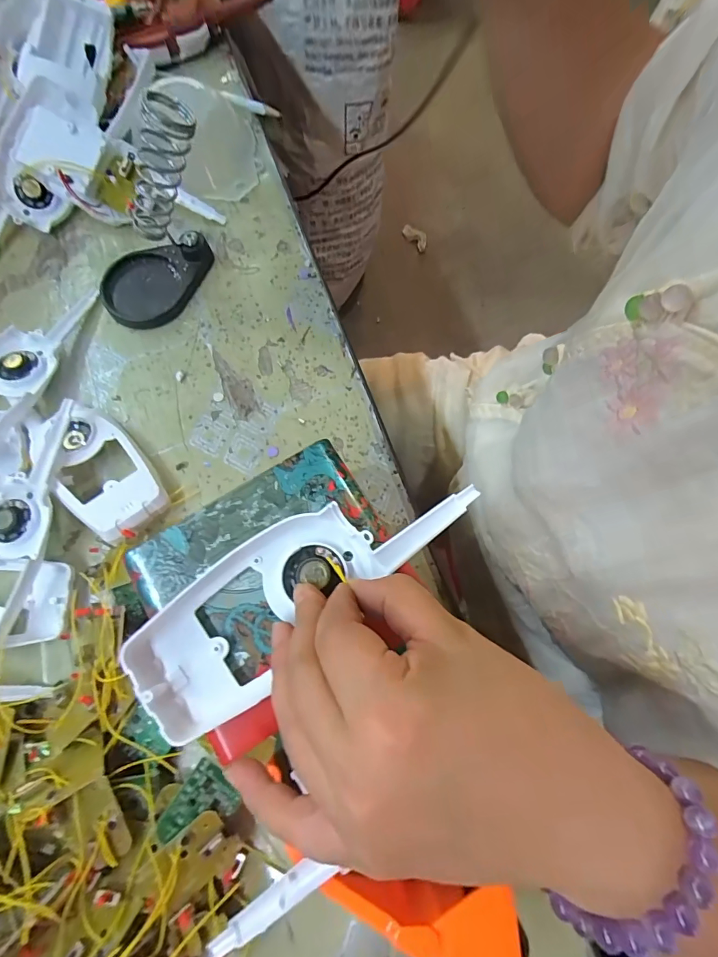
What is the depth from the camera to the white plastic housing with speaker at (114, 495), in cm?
30.0
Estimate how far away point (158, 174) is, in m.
0.343
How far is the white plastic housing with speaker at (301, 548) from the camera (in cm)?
19.6
